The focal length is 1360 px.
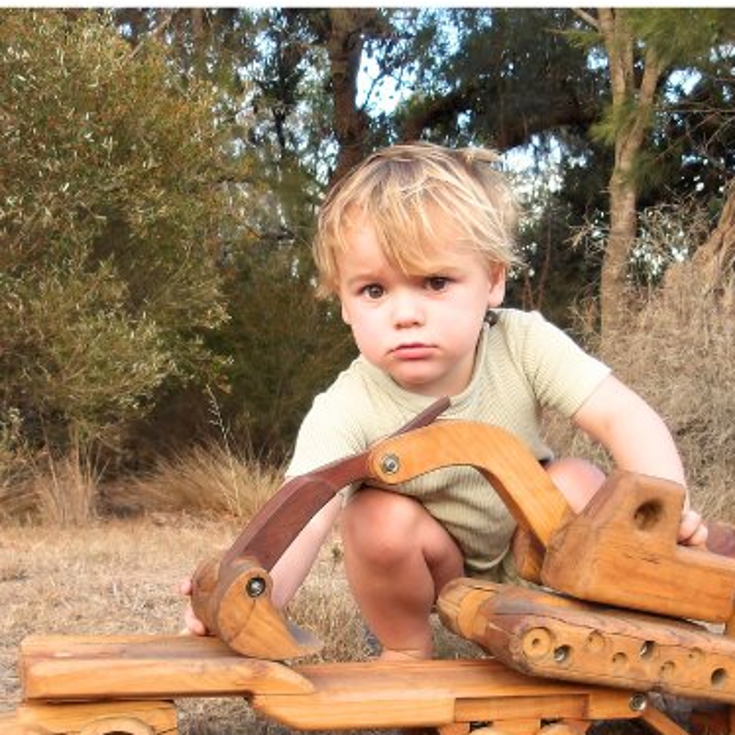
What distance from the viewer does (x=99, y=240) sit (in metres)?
6.90

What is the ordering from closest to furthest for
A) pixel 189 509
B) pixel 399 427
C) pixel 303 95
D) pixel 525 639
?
pixel 525 639, pixel 399 427, pixel 189 509, pixel 303 95

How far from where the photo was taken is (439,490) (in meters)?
2.52

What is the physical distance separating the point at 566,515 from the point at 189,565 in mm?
2739

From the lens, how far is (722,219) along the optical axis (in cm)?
726

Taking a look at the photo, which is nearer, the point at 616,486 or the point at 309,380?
the point at 616,486

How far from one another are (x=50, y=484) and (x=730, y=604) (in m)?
4.64

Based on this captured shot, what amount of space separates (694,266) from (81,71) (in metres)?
3.25

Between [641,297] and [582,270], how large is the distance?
1.36 feet

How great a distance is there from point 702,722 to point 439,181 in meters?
1.09

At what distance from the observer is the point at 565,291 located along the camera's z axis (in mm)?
7603

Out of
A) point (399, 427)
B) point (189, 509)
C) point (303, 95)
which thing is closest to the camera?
point (399, 427)

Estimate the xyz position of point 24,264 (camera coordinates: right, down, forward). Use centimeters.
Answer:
(-162, -49, 640)

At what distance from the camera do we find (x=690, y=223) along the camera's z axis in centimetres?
748

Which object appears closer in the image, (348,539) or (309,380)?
(348,539)

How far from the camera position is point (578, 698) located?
2214 mm

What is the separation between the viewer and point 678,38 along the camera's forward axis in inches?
265

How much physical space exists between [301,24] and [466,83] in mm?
996

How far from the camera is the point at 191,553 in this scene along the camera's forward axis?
5.12 meters

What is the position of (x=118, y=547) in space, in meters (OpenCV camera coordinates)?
(-0.98, 0.70, 5.27)

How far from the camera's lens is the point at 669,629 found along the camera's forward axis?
7.16 ft

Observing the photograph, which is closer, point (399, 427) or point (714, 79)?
point (399, 427)

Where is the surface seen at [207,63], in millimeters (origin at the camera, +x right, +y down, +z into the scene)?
(-888, -1675, 7597)
